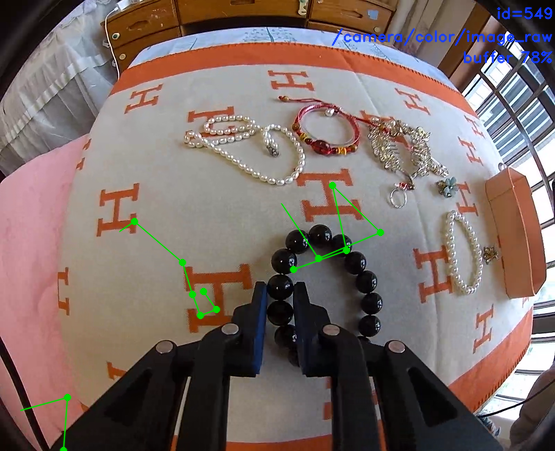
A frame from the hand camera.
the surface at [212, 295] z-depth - 132 millimetres.
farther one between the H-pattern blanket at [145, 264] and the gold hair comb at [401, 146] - The gold hair comb.
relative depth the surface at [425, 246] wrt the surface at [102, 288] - 25 millimetres.
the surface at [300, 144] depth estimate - 167 millimetres.
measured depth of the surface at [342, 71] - 206 millimetres.
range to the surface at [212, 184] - 152 millimetres.
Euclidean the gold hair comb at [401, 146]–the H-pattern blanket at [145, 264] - 254 millimetres.
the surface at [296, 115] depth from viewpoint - 176 millimetres.
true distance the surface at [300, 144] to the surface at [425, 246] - 137 millimetres.
